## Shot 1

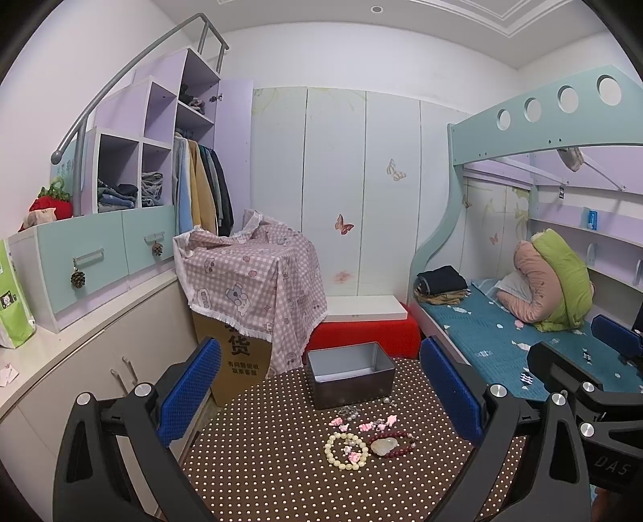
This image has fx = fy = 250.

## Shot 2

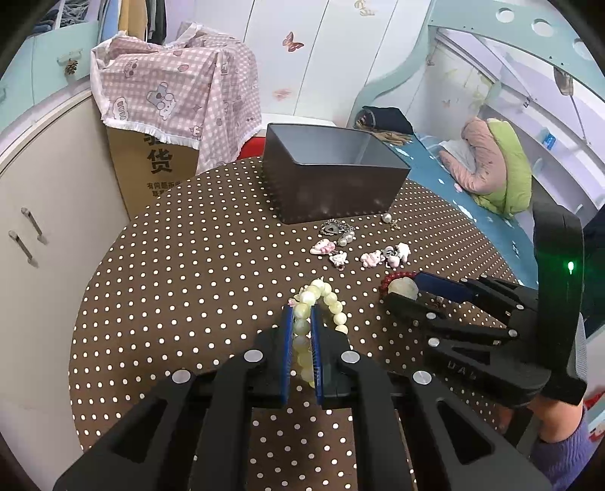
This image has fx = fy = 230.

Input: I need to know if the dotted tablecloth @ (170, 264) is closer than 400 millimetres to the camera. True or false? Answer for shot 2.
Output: true
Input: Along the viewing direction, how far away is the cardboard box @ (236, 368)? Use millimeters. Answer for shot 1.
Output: The cardboard box @ (236, 368) lies at roughly 1065 millimetres from the camera.
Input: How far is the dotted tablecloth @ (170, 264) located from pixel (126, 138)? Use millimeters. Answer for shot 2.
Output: Going straight from the dotted tablecloth @ (170, 264) to pixel (126, 138) covers 777 millimetres.
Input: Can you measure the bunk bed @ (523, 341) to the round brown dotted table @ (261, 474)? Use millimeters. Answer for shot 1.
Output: The bunk bed @ (523, 341) and the round brown dotted table @ (261, 474) are 1327 millimetres apart.
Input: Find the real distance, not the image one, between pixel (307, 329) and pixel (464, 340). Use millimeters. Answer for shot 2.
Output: Pixel (464, 340) lies at a distance from pixel (307, 329) of about 100 millimetres.
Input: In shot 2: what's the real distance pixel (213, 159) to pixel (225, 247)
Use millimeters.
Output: As the crow flies, pixel (213, 159) to pixel (225, 247) is 555 millimetres.
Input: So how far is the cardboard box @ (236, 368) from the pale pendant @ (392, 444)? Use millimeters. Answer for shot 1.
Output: Measured in 3D, the distance from the cardboard box @ (236, 368) to the pale pendant @ (392, 444) is 954 millimetres.
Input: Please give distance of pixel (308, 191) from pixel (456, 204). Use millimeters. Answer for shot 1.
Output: Pixel (308, 191) and pixel (456, 204) sit about 1058 millimetres from each other.
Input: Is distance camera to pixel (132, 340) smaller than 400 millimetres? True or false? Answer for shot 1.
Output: false
